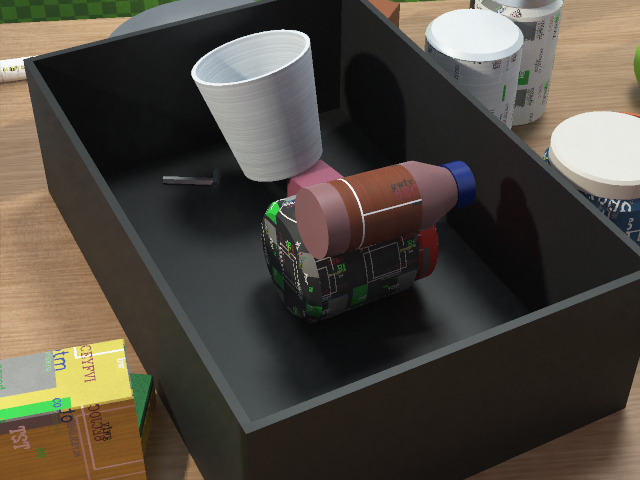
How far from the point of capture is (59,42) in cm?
104.6

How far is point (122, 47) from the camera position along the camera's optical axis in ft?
2.711

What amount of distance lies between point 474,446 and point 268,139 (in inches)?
10.95

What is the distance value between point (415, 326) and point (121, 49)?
29.6 cm

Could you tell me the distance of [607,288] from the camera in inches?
24.63

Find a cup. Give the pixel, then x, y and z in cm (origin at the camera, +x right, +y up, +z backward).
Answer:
[265,104], at (-3.8, 9.5, -79.3)

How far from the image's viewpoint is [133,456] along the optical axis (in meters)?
0.512

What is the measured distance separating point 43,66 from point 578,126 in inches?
14.80

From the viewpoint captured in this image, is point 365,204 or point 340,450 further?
point 365,204

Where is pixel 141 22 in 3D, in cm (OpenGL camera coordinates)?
(-16.5, 20.1, -104.4)

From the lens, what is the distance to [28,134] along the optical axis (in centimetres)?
93.6

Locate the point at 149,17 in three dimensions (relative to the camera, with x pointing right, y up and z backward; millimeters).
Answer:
(-159, 207, -1050)

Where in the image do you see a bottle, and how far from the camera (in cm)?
[380, 205], 68.1 cm

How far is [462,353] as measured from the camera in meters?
0.593

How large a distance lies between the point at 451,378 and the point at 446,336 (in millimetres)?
158

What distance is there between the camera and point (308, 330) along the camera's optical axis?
763 mm

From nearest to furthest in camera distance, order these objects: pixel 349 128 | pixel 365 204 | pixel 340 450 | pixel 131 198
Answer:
pixel 340 450, pixel 365 204, pixel 131 198, pixel 349 128

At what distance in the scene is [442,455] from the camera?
64.6cm

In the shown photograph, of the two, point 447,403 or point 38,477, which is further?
point 447,403
